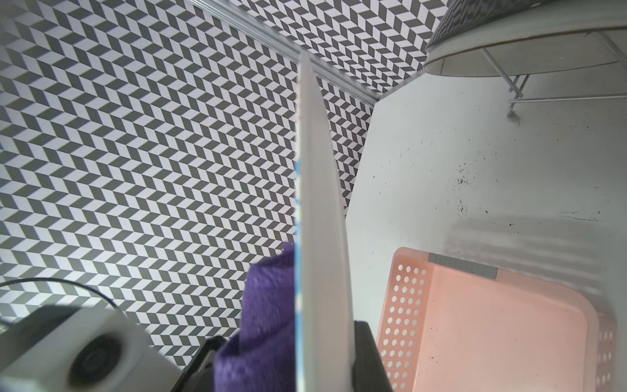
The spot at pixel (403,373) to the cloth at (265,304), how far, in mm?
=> 50 mm
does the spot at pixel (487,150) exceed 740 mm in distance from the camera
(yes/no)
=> no
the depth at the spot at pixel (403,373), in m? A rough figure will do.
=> 0.07 m
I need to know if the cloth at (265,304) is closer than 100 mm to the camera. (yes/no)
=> yes
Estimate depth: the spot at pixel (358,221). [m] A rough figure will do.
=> 0.58 m
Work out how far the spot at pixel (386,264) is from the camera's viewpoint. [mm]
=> 440 mm
